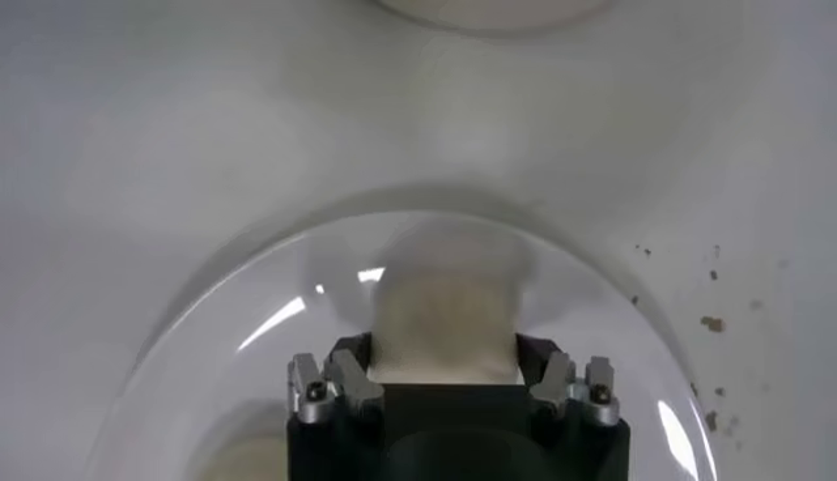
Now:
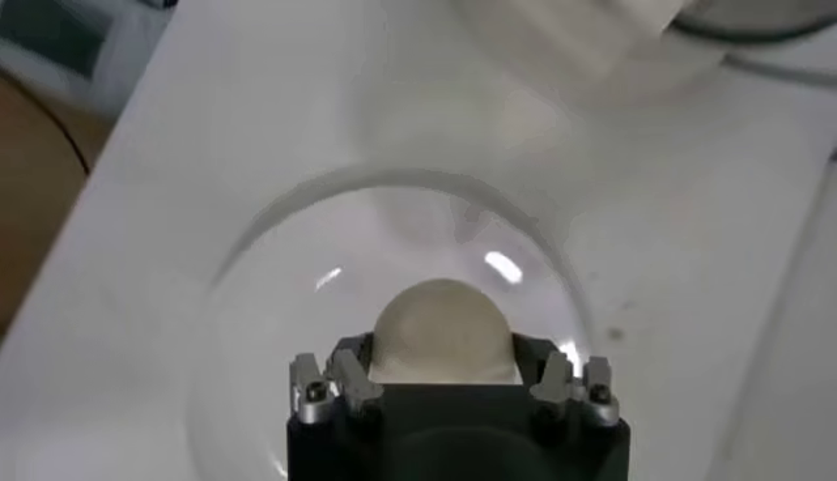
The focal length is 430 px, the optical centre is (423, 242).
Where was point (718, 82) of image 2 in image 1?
out of view
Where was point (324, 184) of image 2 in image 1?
[226, 260]
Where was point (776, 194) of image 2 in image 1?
out of view
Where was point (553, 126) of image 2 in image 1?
[511, 73]
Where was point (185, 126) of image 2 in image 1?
[15, 249]
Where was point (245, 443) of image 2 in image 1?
out of view
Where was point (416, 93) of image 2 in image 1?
[311, 98]
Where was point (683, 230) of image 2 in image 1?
[748, 146]
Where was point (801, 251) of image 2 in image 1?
out of view
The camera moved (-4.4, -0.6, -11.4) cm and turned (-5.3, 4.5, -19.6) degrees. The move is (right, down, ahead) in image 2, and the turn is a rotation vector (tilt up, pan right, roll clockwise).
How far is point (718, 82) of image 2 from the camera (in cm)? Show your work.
Match in image 1: out of view, so can't triangulate
Estimated depth ~ 40.5 cm
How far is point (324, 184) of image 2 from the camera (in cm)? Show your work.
Match in image 1: (226, 260)
Lens distortion: small
Without the rotation = (226, 260) rotated by (5.3, -4.5, 19.6) degrees = (195, 145)
Parallax in x = 195 - 324 = -129 px
Pixels from centre = 195 - 423 = -228 px
Depth = (focal length * move right - pixels from centre * move ahead) / parallax = (430 * (-4.4) - (-228) * (-11.4)) / (-129) = (-1892 - 2599.2) / (-129) = -4491.2 / (-129) = 34.8 cm
